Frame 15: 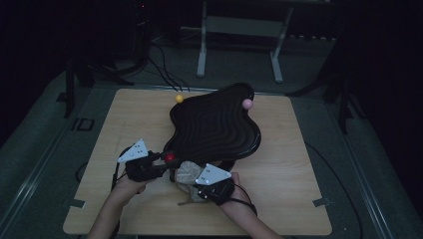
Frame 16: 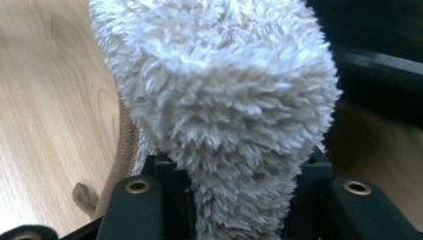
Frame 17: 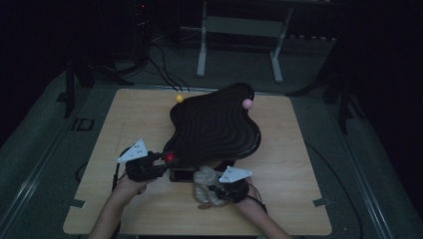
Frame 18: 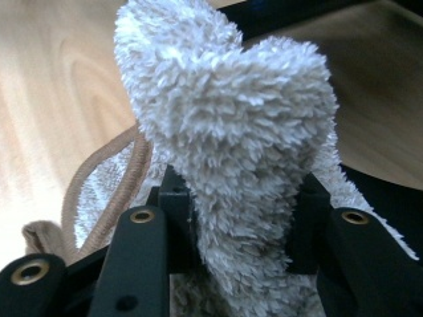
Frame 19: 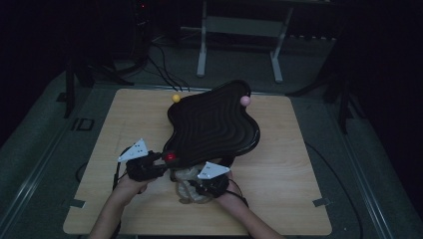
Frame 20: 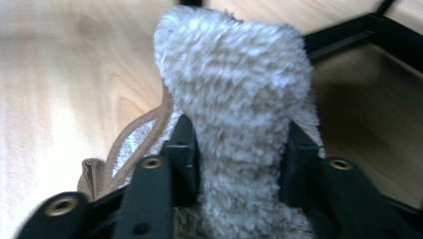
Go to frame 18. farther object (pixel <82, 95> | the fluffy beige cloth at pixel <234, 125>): pixel <82, 95>
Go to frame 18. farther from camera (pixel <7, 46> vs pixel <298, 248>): pixel <7, 46>
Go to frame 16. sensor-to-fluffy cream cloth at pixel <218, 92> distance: 0.067 meters
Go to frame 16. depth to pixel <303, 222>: 0.081 meters
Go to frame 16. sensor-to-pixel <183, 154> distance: 0.073 meters
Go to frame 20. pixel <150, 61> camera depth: 0.189 meters
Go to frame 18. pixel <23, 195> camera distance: 0.131 meters
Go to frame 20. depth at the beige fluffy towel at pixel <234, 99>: 0.074 meters
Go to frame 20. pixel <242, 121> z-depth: 0.074 meters
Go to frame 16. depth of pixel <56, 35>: 0.260 meters
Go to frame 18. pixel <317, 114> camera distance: 0.074 meters
